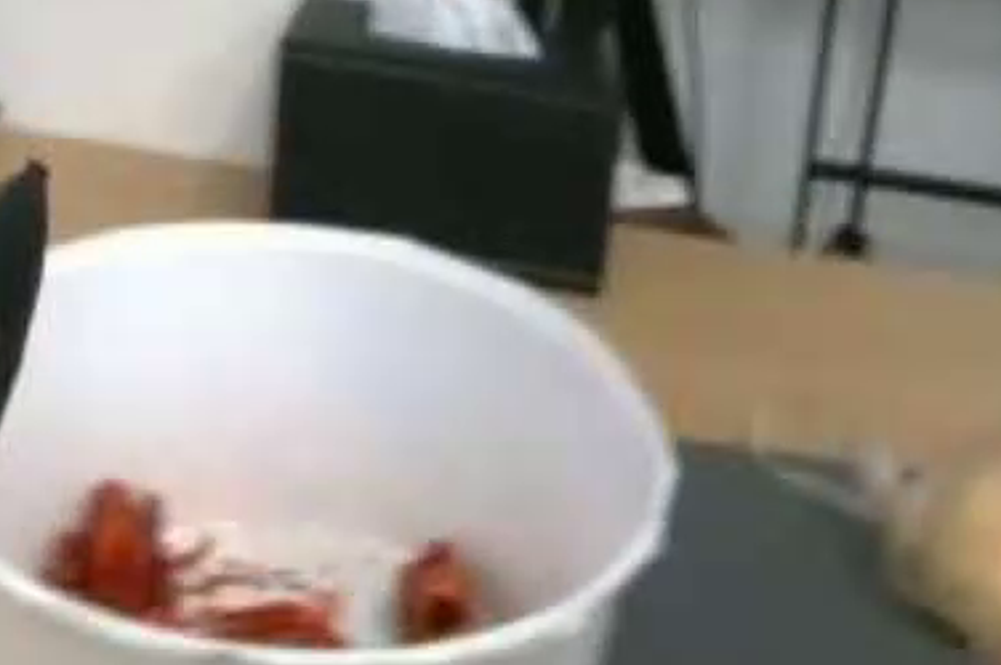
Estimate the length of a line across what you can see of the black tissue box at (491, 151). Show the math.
Real span ≈ 19.3 cm
Edges: (279, 99), (610, 181)
Span in pixels = √((610 - 279)² + (181 - 99)²) = 341 px
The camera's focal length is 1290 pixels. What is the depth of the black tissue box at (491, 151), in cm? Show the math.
Distance from the camera = focal length · real span / span in pixels = 1290 · 19.3 / 341 = 73.0 cm
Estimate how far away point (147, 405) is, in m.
0.480
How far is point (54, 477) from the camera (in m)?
0.446
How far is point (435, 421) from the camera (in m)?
0.481
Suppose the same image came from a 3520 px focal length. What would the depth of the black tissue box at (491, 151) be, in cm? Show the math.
Distance from the camera = focal length · real span / span in pixels = 3520 · 19.3 / 341 = 199.2 cm
